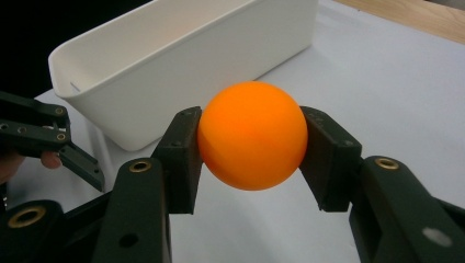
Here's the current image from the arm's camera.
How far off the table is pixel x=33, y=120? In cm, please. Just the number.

9.0

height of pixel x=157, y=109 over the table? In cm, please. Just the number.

4.3

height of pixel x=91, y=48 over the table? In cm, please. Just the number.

8.4

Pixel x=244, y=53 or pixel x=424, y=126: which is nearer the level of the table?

pixel x=424, y=126

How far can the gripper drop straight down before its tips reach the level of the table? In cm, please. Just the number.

10.1

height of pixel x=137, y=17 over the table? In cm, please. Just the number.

9.2

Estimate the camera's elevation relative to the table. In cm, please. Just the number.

19.4

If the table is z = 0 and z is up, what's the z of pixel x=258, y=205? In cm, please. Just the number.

0.0

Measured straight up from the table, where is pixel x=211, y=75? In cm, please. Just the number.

4.6

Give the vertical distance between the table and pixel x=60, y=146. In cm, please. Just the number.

8.0

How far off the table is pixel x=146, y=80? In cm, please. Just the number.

7.8

